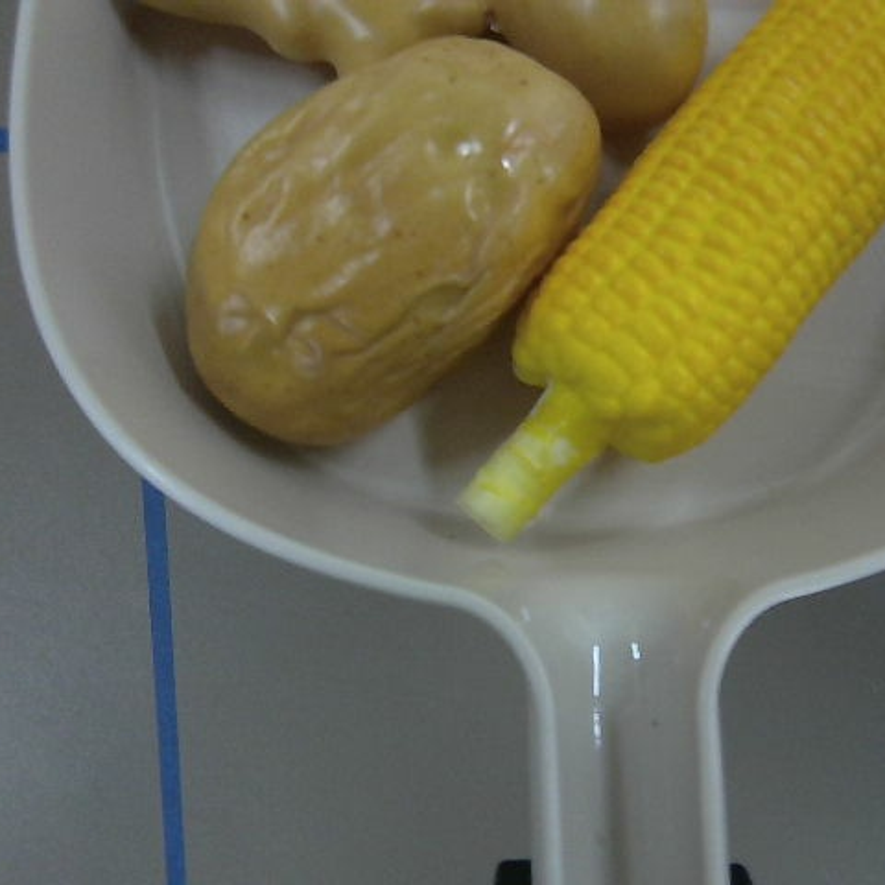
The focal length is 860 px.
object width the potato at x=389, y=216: 5.6 cm
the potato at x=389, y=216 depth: 15.1 cm
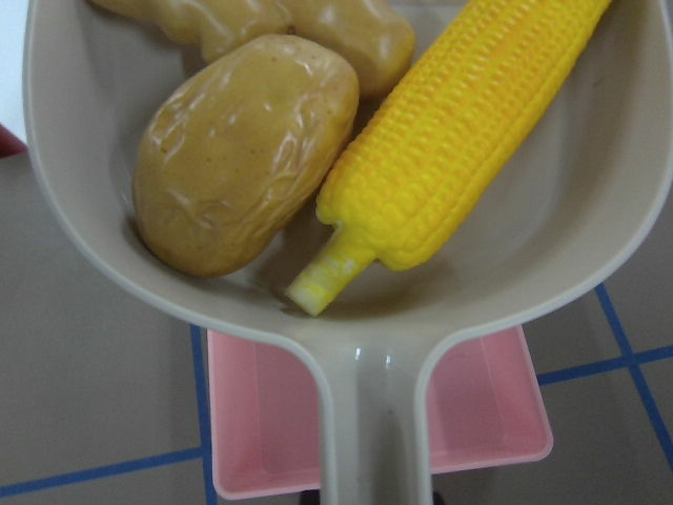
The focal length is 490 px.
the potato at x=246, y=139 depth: 15.6 cm
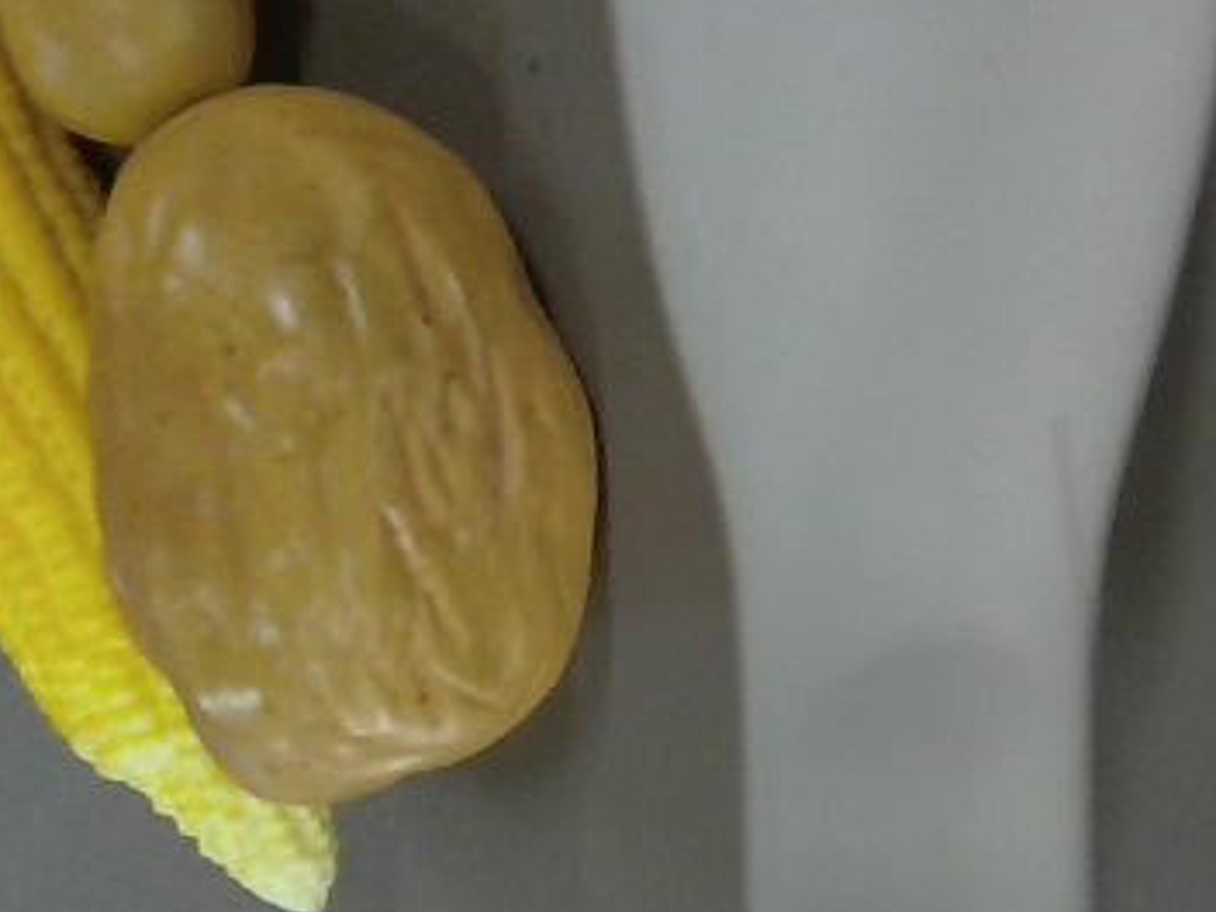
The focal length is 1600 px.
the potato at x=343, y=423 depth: 18.6 cm
